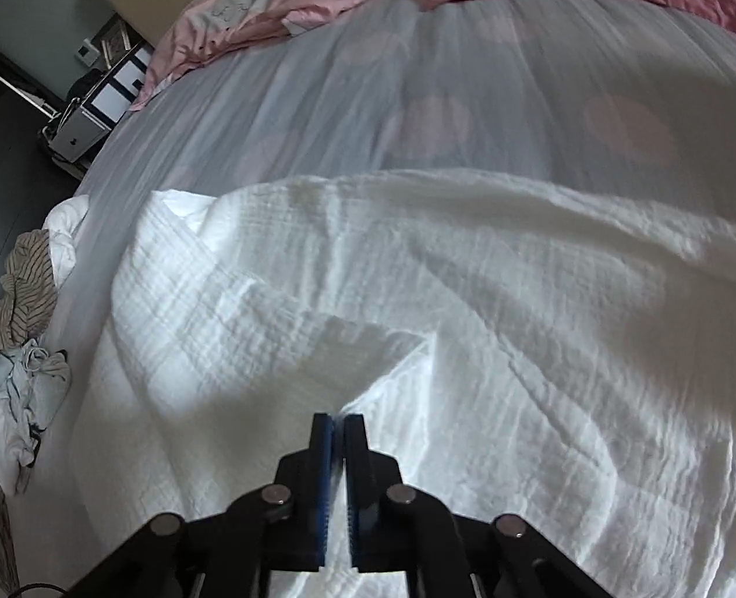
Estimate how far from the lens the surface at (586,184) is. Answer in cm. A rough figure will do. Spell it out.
seventeen centimetres

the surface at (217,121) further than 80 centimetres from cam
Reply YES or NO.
NO

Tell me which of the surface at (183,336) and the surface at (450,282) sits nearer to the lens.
the surface at (450,282)

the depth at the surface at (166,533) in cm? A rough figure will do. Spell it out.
six centimetres

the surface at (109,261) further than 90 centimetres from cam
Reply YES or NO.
NO

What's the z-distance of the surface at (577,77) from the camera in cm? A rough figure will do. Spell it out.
twenty-one centimetres

